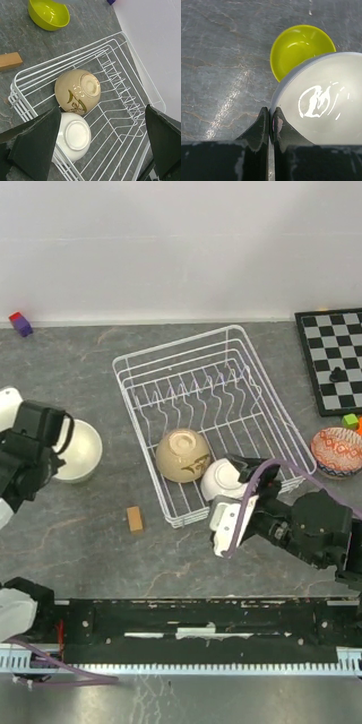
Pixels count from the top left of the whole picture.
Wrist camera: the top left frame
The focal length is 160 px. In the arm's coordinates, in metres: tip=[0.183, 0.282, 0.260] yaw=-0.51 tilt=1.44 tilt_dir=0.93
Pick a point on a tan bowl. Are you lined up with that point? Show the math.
Tan bowl: pixel (77, 91)
Where the gripper would land, going straight down: (12, 144)
Error right in the picture ≈ 0.079 m
Error up in the picture ≈ 0.113 m
Picture right, in the arm's axes = (cos(yaw), sin(yaw)) = (cos(-0.51), sin(-0.51)) = (0.873, -0.488)
Picture up, in the arm's axes = (-sin(yaw), cos(yaw)) = (0.488, 0.873)
Move = error right × picture right + error up × picture up = 0.079 × (0.873, -0.488) + 0.113 × (0.488, 0.873) = (0.124, 0.060) m
New position = tip + move = (0.183, 0.282) + (0.124, 0.060) = (0.307, 0.342) m
Distance to move = √(0.124² + 0.060²) = 0.138 m
Lined up (within 0.02 m)? 0.138 ≥ 0.02, so no
